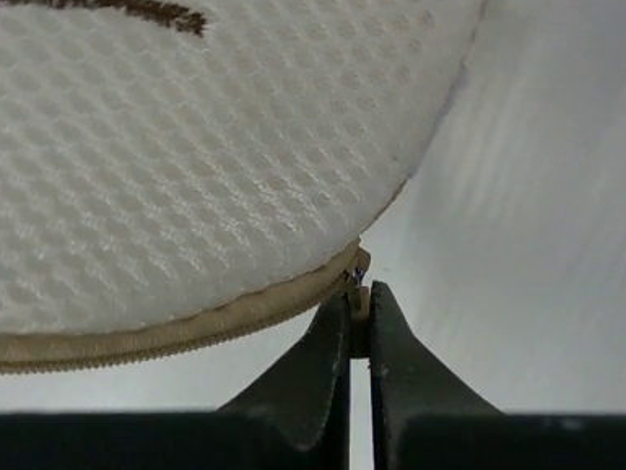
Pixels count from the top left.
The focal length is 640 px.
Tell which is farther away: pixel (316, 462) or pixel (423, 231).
pixel (423, 231)
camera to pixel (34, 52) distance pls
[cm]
10.7
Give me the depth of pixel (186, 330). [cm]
12.3
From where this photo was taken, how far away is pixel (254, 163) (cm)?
12.0
